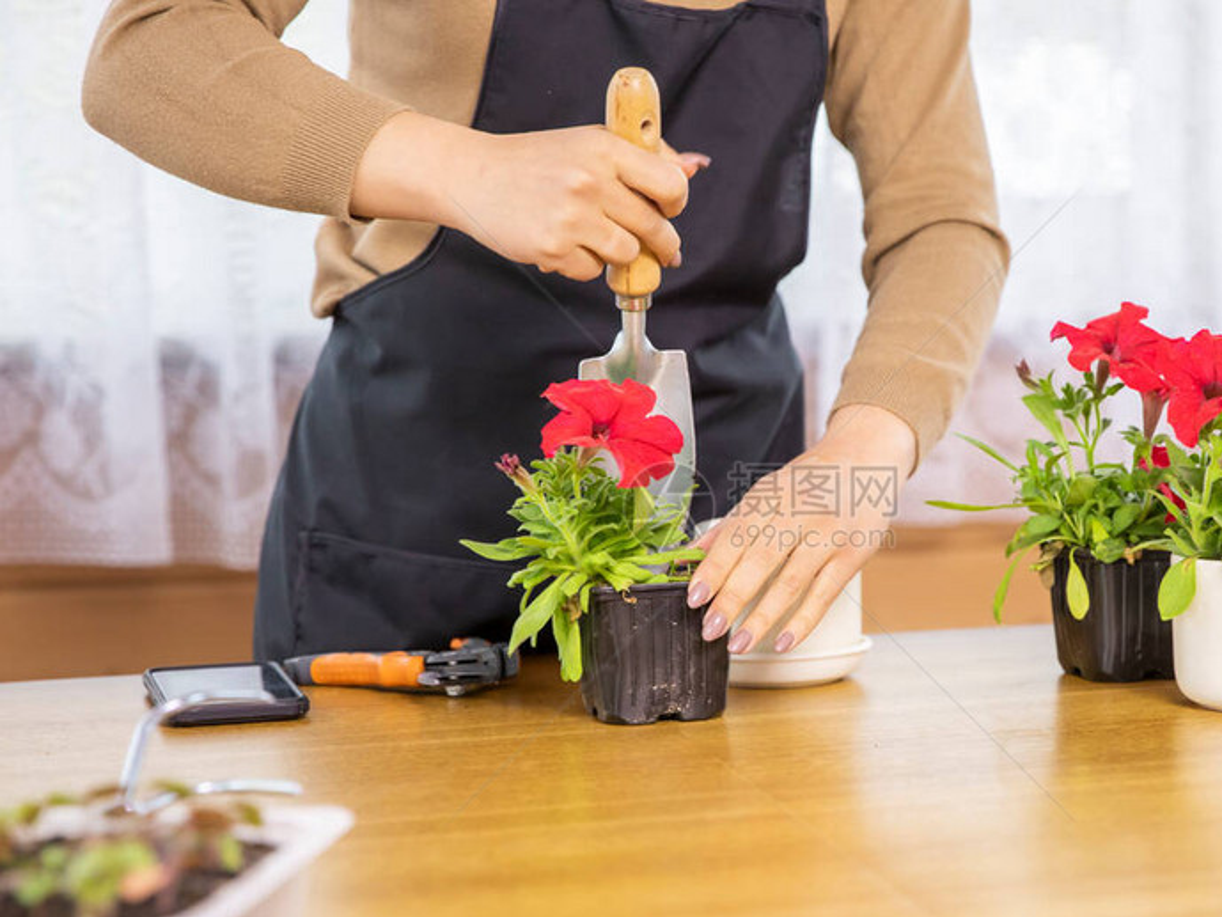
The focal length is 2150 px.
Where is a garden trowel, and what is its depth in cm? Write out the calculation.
Location: (637, 295)
Edges: (626, 68), (665, 504)
Span in the image = √((665 − 626)² + (504 − 68)²) = 438 px
Physical span ≈ 26.5 cm
Distance = focal length × physical span ÷ span in the image = 2150 × 26.5 ÷ 438 = 130.1 cm
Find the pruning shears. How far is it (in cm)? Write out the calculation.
Location: (412, 669)
Edges: (288, 673), (518, 666)
Span in the image = √((518 − 288)² + (673 − 666)²) = 230 px
Physical span ≈ 14.5 cm
Distance = focal length × physical span ÷ span in the image = 2150 × 14.5 ÷ 230 = 135.5 cm
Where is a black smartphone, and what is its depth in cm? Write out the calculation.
Location: (224, 685)
Edges: (144, 687), (305, 697)
Span in the image = √((305 − 144)² + (697 − 687)²) = 161 px
Physical span ≈ 9.9 cm
Distance = focal length × physical span ÷ span in the image = 2150 × 9.9 ÷ 161 = 132.2 cm
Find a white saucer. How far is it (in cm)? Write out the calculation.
Location: (797, 667)
Edges: (731, 676), (862, 658)
Span in the image = √((862 − 731)² + (676 − 658)²) = 132 px
Physical span ≈ 8.4 cm
Distance = focal length × physical span ÷ span in the image = 2150 × 8.4 ÷ 132 = 136.8 cm
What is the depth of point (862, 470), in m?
1.415
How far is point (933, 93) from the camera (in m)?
1.618
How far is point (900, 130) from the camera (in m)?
1.618
